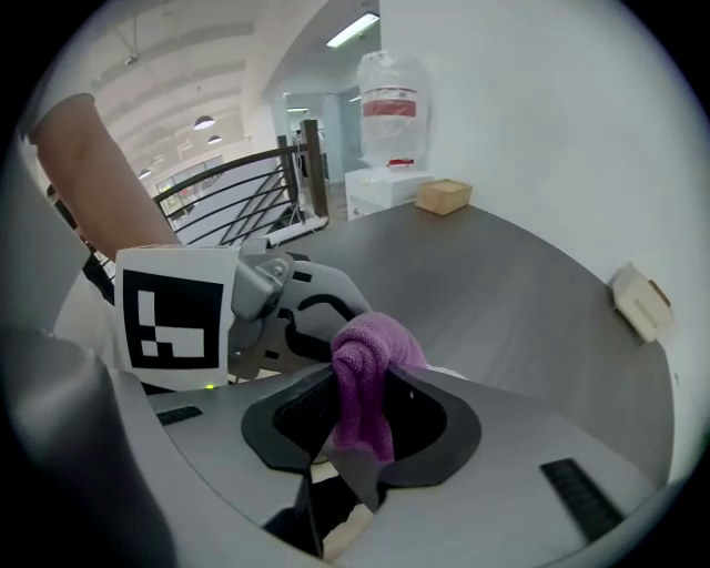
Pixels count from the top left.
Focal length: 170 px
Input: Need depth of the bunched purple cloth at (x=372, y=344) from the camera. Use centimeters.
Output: 9.4 cm
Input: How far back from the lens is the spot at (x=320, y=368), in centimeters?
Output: 9.1 cm
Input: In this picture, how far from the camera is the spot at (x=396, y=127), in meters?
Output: 0.455 m
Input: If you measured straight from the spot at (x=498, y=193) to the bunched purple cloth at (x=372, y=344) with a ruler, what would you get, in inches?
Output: 28.4 in
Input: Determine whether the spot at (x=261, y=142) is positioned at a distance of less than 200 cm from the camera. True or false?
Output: false
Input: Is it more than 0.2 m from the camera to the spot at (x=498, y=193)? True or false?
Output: true
